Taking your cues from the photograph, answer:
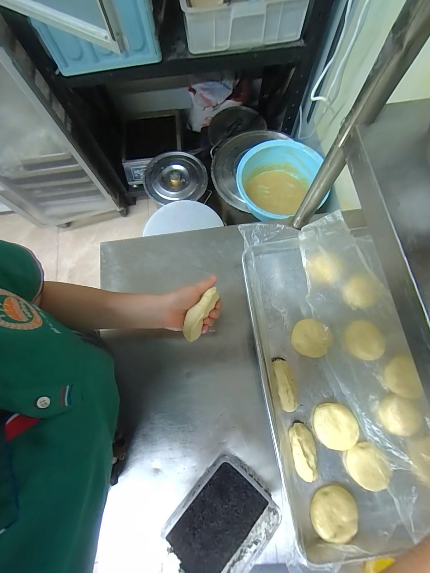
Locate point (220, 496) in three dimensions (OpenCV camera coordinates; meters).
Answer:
(0.011, 0.406, 0.459)

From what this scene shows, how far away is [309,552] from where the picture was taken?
0.41 meters

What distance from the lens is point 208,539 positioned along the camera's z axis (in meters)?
0.44

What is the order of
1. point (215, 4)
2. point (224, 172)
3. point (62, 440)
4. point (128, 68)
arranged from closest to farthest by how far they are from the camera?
point (62, 440)
point (215, 4)
point (128, 68)
point (224, 172)

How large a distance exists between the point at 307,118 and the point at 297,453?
1.32 metres

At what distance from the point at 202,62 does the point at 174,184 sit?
0.48 meters

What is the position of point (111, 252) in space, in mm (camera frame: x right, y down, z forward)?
(-265, -88, 606)

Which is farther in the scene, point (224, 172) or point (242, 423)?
point (224, 172)

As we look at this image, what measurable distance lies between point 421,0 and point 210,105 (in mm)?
1463

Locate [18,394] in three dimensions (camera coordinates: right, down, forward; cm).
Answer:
(-16.7, 9.2, 20.3)

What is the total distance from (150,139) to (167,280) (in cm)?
139.6

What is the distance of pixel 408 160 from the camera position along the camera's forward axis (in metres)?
0.30

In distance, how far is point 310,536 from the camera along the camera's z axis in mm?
435

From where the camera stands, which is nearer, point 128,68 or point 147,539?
point 147,539

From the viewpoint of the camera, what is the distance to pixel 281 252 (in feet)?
1.93

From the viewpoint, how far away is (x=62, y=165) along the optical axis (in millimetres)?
1144

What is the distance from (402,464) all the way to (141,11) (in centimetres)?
136.4

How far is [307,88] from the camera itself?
3.292 feet

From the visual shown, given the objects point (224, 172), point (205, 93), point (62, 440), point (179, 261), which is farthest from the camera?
point (205, 93)

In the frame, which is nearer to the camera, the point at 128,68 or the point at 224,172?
the point at 128,68

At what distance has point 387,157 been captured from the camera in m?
0.31

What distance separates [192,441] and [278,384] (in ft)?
0.70

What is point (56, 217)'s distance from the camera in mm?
1459
